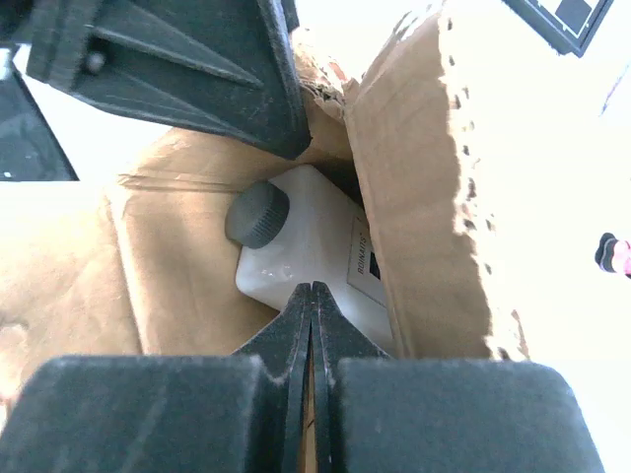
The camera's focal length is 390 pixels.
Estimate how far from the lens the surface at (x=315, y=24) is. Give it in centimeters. Close to 34.0 centimeters.
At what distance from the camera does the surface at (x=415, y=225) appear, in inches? About 3.9 inches.
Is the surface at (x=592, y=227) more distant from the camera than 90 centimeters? No
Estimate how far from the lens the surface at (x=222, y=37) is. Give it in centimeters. Approximately 10.6 centimeters.
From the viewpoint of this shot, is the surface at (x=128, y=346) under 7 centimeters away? No
